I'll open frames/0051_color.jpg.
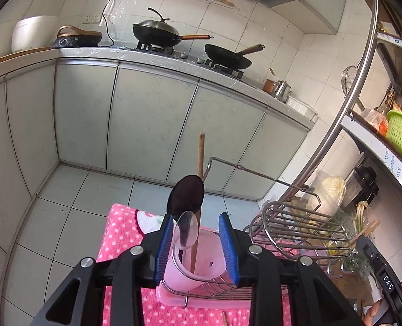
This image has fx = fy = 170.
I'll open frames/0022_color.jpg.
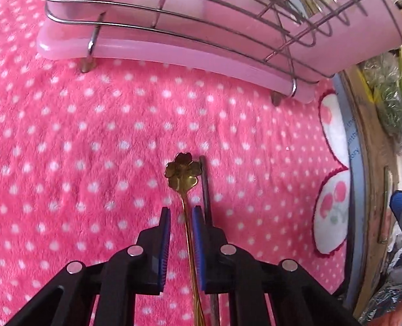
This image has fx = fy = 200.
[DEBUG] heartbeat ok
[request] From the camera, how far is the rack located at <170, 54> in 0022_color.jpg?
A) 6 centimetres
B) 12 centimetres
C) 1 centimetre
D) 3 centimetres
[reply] B
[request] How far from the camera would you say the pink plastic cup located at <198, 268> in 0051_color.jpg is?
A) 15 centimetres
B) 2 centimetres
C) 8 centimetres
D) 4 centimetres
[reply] A
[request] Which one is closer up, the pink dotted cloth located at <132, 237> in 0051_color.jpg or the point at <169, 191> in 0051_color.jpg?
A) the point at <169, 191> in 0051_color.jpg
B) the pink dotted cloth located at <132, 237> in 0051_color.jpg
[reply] B
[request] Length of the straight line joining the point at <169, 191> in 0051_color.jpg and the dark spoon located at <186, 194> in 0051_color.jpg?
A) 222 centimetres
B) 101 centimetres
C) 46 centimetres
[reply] B
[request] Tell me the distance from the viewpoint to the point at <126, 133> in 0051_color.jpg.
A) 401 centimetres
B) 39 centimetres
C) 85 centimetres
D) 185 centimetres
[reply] C
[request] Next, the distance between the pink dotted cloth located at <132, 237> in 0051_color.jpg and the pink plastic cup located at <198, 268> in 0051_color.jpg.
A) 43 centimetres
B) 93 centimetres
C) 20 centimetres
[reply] C
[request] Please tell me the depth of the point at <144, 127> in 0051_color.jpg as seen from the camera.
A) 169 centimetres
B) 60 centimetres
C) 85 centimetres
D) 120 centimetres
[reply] C
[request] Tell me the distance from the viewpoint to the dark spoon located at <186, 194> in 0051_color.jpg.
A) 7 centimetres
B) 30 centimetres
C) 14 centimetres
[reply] C
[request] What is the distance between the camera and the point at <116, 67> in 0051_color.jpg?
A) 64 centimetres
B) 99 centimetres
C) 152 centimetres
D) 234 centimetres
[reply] A
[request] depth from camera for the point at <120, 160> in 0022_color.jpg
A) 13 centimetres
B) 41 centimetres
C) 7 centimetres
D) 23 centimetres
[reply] A
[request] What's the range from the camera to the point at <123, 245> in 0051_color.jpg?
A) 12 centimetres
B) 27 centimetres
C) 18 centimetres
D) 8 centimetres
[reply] B
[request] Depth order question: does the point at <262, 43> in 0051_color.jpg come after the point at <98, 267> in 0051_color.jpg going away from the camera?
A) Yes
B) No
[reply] A
